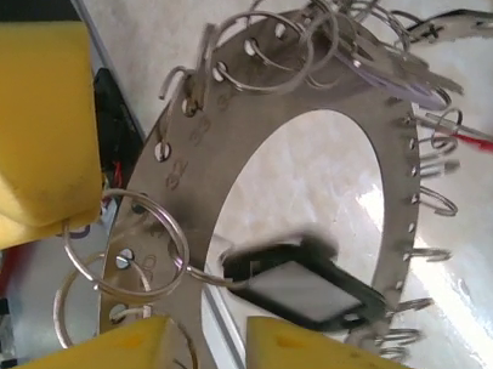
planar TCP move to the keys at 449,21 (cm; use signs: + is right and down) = (+12.8, -3.0)
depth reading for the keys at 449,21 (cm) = 24.8
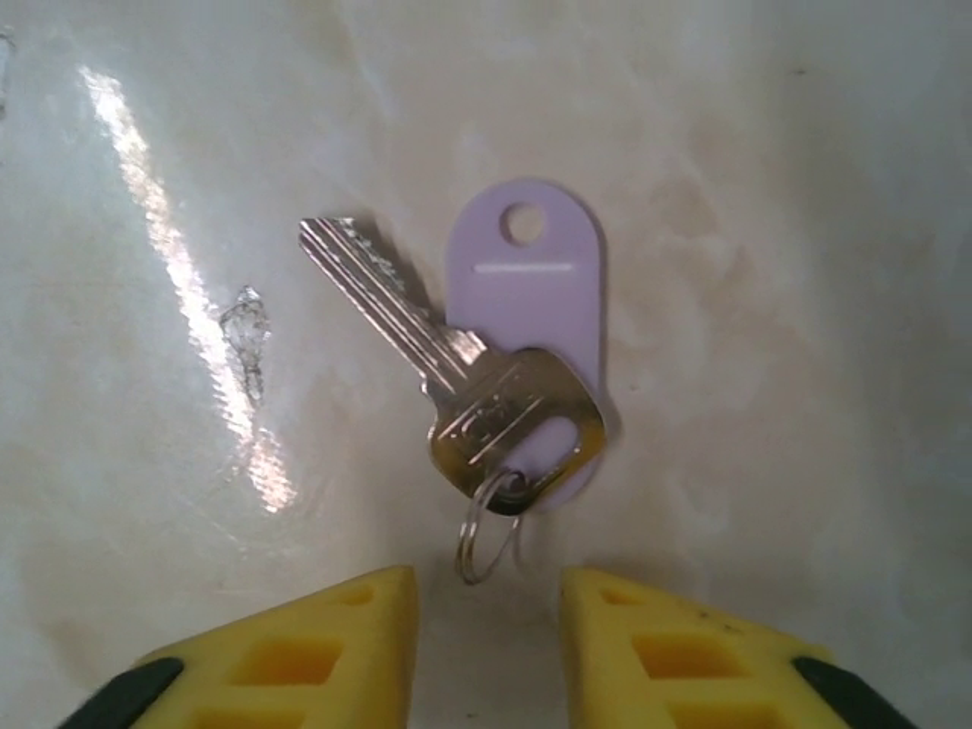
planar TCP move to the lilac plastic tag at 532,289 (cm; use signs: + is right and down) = (+0.6, -4.5)
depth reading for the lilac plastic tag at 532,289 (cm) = 8.7
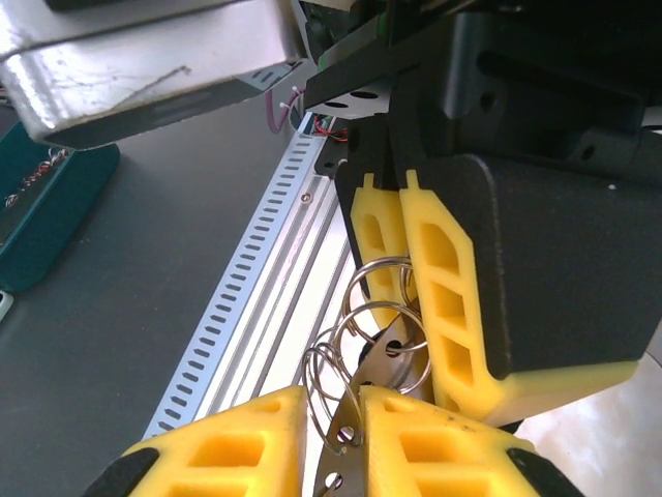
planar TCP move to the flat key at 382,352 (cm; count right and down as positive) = (+1.1, -0.9)
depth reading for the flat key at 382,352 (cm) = 9.6
